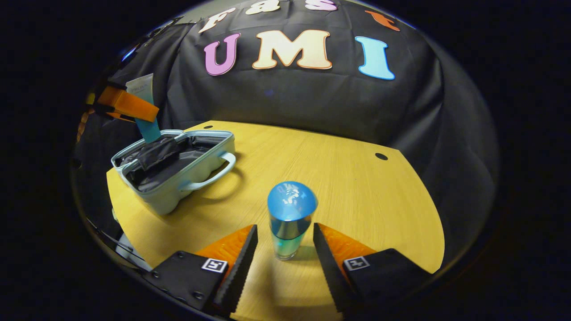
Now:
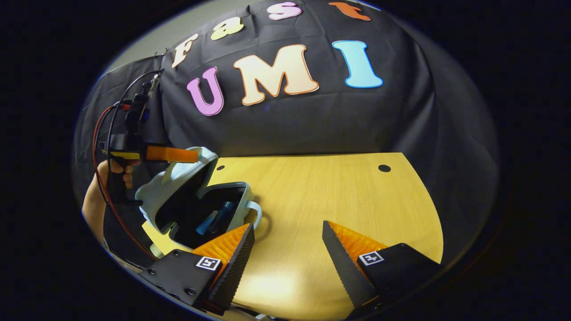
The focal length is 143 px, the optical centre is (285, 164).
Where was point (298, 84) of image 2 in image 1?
[312, 60]
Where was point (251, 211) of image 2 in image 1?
[225, 164]
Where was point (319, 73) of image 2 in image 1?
[335, 56]
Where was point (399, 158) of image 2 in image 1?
[397, 153]
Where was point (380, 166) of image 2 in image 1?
[377, 154]
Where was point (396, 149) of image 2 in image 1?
[394, 146]
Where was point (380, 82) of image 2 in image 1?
[392, 76]
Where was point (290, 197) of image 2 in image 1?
[275, 159]
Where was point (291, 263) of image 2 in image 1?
hidden
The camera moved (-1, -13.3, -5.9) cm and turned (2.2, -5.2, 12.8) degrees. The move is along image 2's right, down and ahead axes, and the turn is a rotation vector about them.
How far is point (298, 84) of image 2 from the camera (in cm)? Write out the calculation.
In image 1: (312, 60)
Lens distortion: too large to triangulate
Depth ≈ 56.7 cm
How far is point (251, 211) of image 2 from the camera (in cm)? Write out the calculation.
In image 1: (225, 164)
Lens distortion: too large to triangulate
Depth ≈ 47.0 cm
